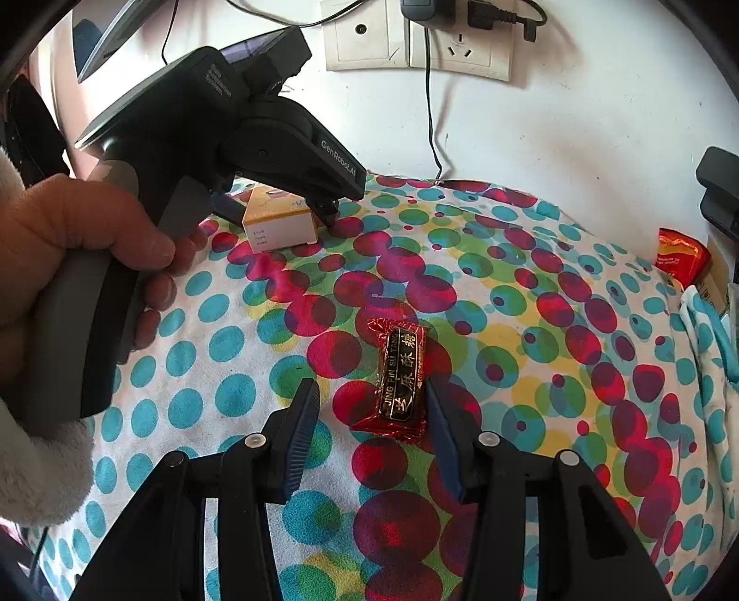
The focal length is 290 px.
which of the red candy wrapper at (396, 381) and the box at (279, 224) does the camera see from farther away The box
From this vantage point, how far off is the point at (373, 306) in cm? About 16.0cm
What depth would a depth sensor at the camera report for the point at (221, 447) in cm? About 11.1cm
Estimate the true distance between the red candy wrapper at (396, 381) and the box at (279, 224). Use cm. About 13.6cm
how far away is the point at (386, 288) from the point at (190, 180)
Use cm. About 12.1cm
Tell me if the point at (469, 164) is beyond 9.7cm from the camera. Yep
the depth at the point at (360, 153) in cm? About 26.7cm
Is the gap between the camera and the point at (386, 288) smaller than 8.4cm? Nope
